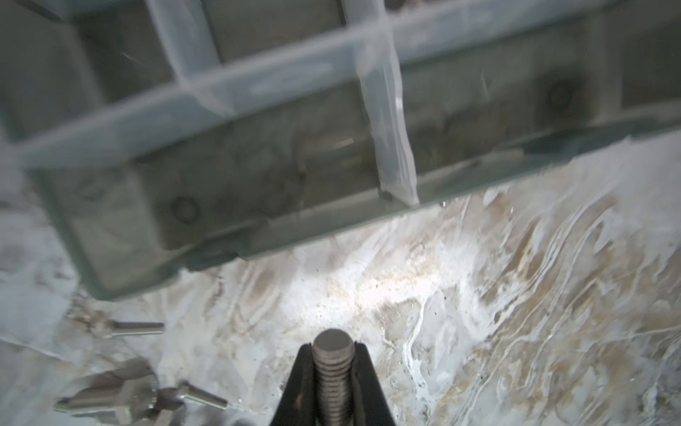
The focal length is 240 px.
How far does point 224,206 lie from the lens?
15.1cm

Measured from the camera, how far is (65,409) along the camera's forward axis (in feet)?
0.547

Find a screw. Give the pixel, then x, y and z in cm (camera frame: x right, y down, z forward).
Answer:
[334, 371], at (-0.1, 4.6, 8.0)

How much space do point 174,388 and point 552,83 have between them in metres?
0.317

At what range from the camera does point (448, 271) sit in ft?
0.556

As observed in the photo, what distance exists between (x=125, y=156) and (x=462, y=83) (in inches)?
7.86

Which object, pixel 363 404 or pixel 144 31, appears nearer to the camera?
pixel 363 404

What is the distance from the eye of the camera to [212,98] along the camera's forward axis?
9.7 cm

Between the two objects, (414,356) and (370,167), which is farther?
(414,356)

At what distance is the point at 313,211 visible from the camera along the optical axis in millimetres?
154

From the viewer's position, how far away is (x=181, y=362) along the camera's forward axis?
17.1 cm

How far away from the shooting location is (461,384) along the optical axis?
189 millimetres

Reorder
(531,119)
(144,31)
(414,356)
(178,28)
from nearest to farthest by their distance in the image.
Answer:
(178,28), (144,31), (531,119), (414,356)

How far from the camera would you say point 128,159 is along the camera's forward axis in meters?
0.141

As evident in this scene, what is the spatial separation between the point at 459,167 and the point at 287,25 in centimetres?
12.8

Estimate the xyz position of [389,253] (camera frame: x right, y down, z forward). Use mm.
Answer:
(36, 20, 164)

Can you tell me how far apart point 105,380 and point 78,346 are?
0.029m

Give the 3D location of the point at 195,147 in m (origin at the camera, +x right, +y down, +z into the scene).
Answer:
(-0.084, -0.042, 0.143)
